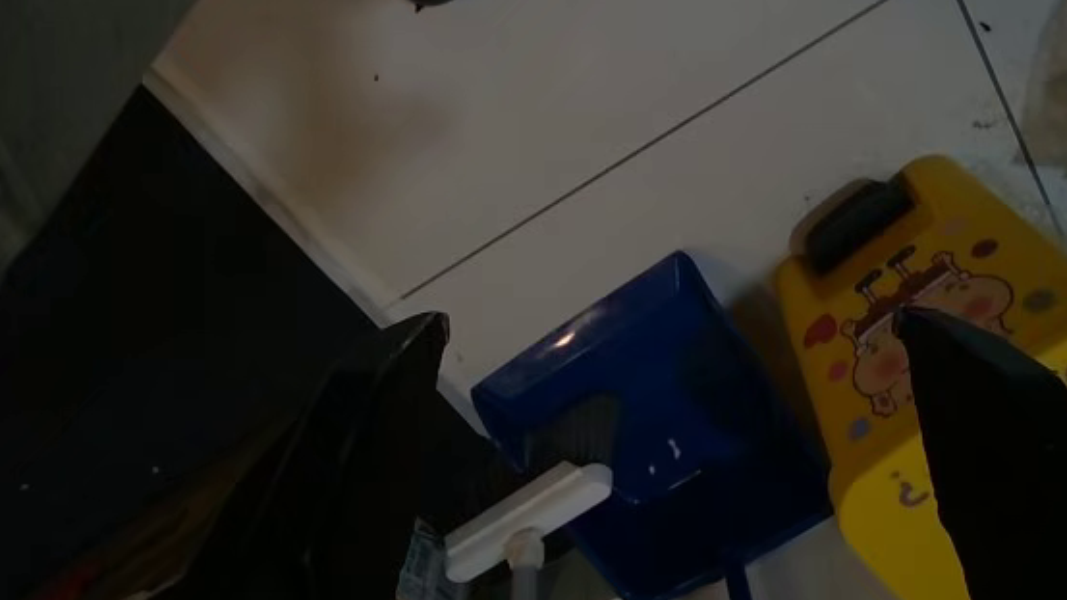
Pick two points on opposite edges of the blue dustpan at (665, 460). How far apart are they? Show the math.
True size ~ 27.1 cm
Edge pixels: (572, 319), (735, 566)
Size in the image = sqrt((735 - 572)**2 + (566 - 319)**2) = 296 px
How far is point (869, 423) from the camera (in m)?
0.496
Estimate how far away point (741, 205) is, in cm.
70.5
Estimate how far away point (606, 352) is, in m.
0.763
